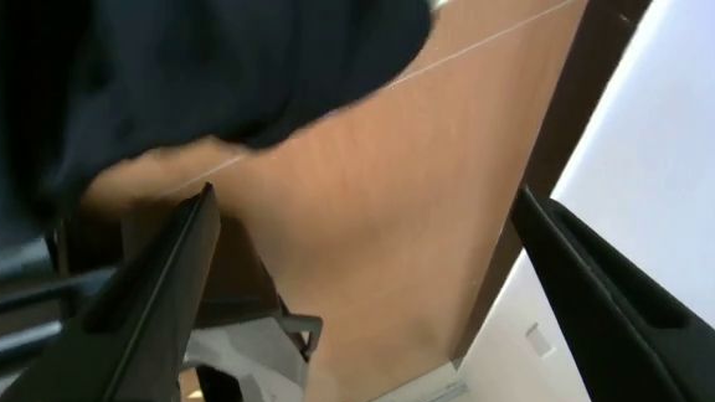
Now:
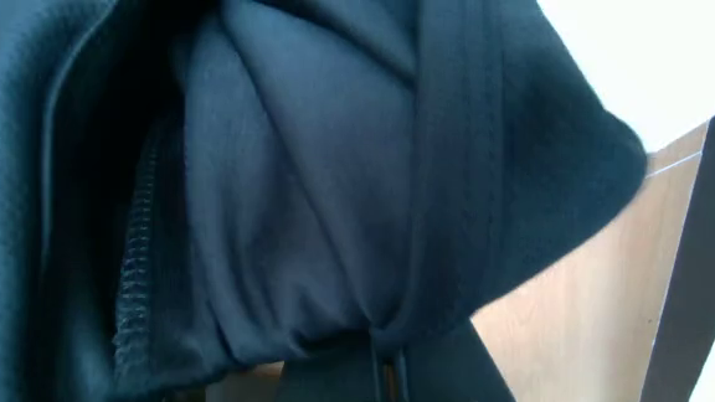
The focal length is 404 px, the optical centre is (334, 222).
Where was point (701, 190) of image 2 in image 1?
[584, 33]
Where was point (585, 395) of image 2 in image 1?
[466, 222]
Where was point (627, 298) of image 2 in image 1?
[509, 137]
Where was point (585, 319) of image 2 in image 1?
[473, 156]
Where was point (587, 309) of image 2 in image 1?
[476, 147]
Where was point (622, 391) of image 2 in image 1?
[494, 218]
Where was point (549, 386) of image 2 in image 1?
[438, 215]
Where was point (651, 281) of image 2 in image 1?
[530, 121]
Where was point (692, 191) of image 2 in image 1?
[576, 35]
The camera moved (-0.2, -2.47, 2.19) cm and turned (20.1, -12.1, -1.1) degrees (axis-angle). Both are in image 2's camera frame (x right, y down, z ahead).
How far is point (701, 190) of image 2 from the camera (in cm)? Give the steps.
Same point in image 1: (584, 33)
Lens distortion: too large to triangulate
Estimated depth ≈ 54.7 cm
